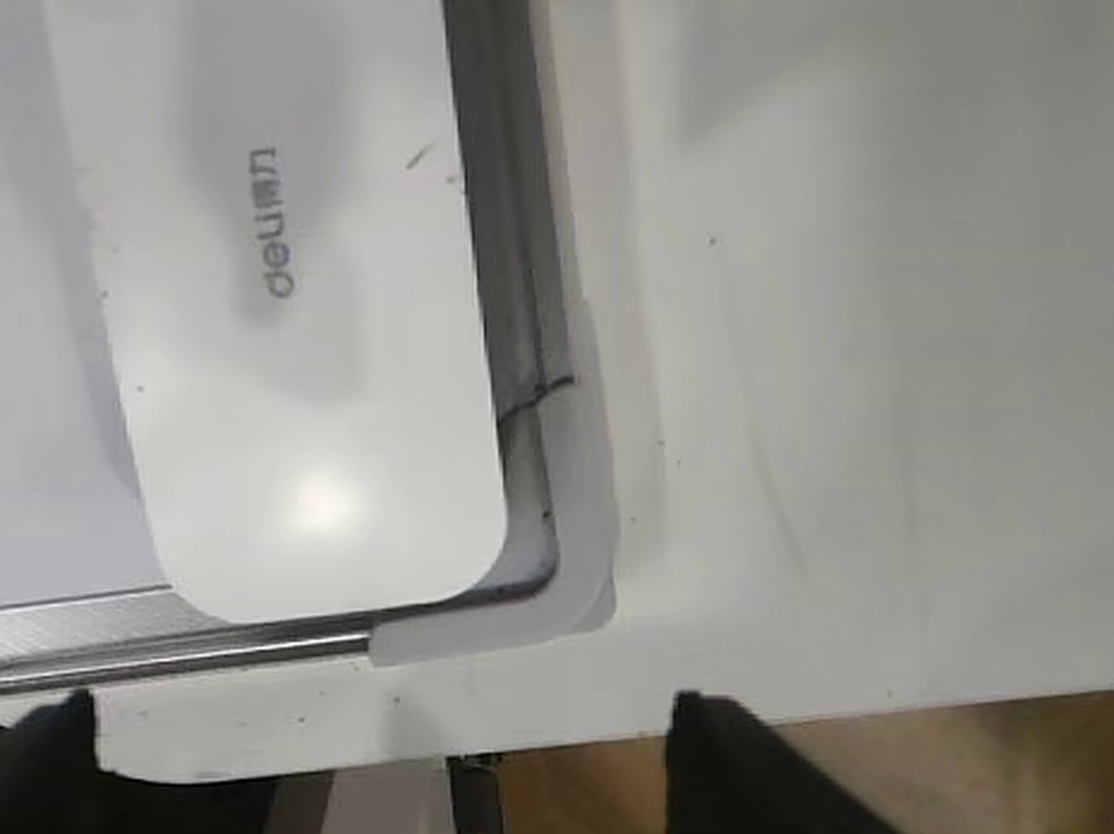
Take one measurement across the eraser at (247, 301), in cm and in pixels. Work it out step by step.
Real size ≈ 6.0 cm
Edge pixels: (104, 318), (475, 275)
Size in pixels = sqrt((475 - 104)^2 + (318 - 275)^2) = 373 px
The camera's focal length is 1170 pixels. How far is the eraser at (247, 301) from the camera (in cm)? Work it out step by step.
Distance from the camera = focal length * real size / size in pixels = 1170 * 6.0 / 373 = 18.8 cm
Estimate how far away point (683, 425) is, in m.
0.229
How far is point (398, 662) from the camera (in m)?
0.223
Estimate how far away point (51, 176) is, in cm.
21.8
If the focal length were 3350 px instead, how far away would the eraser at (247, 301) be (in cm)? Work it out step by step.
Distance from the camera = focal length * real size / size in pixels = 3350 * 6.0 / 373 = 53.9 cm
